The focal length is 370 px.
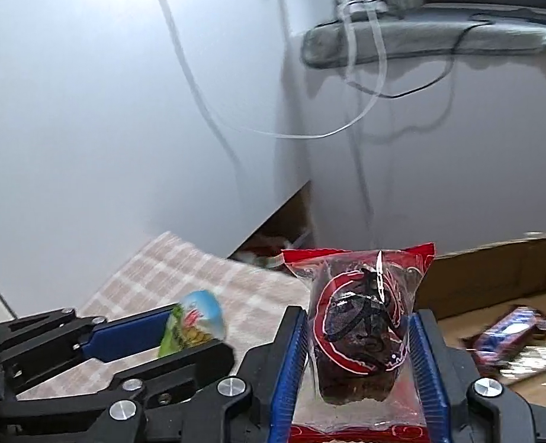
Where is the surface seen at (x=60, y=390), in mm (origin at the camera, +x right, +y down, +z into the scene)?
(-230, 166, 301)

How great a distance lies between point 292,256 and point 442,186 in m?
0.571

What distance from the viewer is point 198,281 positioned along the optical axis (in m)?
0.392

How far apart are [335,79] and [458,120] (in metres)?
0.238

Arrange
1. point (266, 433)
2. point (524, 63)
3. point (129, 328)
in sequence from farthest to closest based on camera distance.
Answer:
point (524, 63)
point (129, 328)
point (266, 433)

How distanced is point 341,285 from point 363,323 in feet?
0.049

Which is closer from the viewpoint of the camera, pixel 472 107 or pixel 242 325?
pixel 242 325

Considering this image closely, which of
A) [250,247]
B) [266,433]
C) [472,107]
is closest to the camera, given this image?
[266,433]

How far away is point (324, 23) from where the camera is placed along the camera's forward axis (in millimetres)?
717

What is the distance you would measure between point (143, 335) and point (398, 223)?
63.8 cm

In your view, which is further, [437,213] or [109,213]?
[437,213]

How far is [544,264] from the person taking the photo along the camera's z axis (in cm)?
23.4

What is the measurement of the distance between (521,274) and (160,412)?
28.0 centimetres

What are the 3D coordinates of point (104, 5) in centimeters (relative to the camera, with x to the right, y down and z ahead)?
(-22.8, -26.3, 36.6)

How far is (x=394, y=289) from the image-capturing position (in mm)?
113

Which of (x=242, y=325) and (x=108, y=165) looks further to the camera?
(x=108, y=165)

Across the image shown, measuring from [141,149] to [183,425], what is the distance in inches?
17.86

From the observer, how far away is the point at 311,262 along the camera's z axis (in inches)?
5.16

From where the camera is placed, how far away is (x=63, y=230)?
0.394 m

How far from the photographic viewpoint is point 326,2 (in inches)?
27.70

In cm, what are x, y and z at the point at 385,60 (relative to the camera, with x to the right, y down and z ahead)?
(17.7, -27.3, 55.0)

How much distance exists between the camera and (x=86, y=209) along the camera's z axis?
417mm

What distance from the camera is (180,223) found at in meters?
0.546
